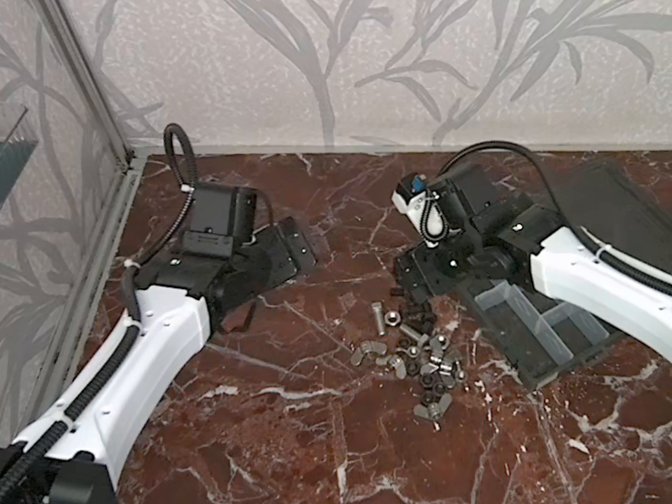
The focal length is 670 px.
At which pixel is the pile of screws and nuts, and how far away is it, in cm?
(413, 348), 96.9 cm
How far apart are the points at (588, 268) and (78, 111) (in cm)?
93.3
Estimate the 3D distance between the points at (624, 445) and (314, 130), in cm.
75.1
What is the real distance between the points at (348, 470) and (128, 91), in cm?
74.9
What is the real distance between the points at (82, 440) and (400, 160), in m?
0.843
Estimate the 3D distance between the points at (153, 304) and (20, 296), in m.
0.542
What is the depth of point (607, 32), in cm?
109.9
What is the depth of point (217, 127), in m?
1.250
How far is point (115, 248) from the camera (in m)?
1.110
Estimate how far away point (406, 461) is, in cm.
87.9
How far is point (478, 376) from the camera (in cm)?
95.2
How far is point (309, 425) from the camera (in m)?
0.910
